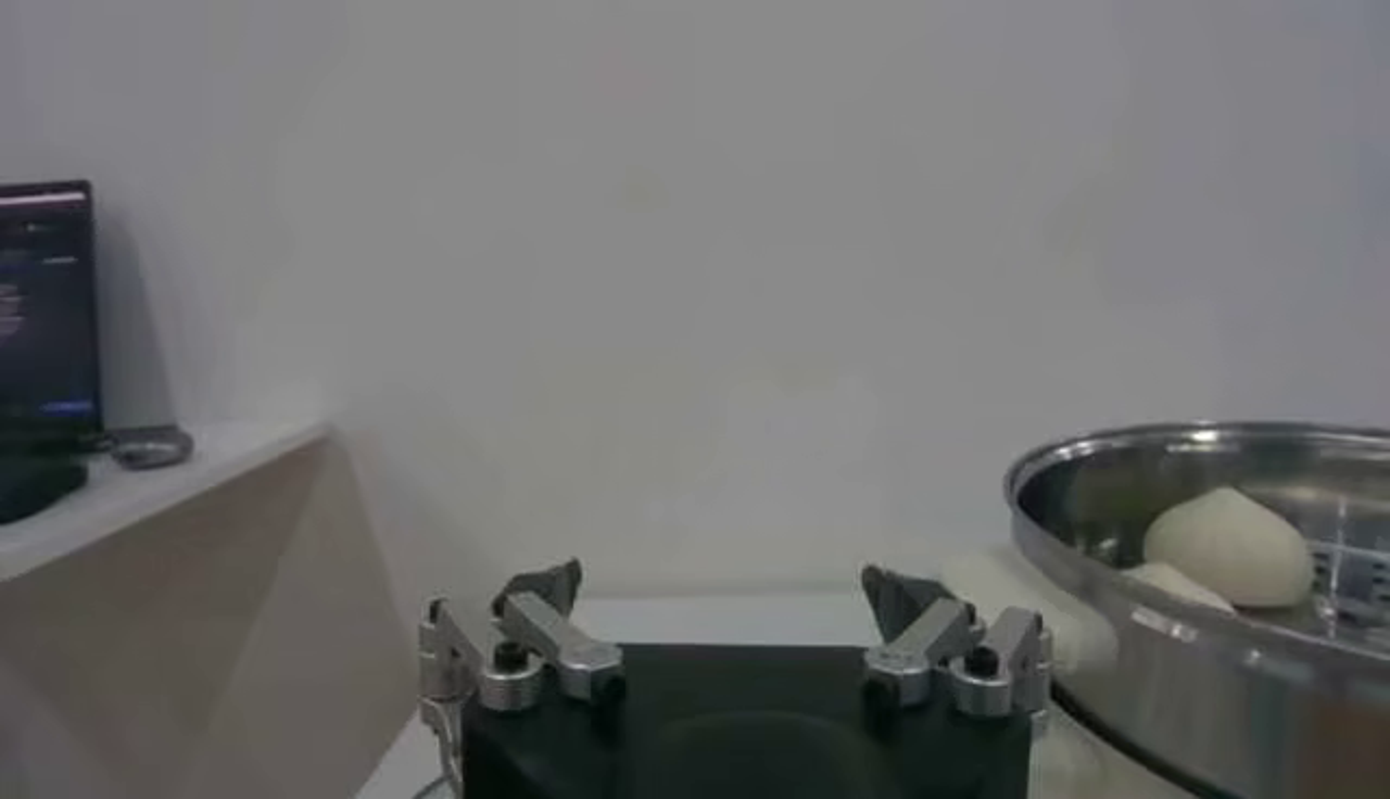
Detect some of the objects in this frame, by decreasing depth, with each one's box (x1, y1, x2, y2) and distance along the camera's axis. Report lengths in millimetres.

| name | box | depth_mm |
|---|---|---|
| gray computer mouse | [109, 426, 195, 471] | 601 |
| white steamed bun | [1145, 486, 1314, 608] | 380 |
| stainless steel steamer pot | [1006, 423, 1390, 799] | 220 |

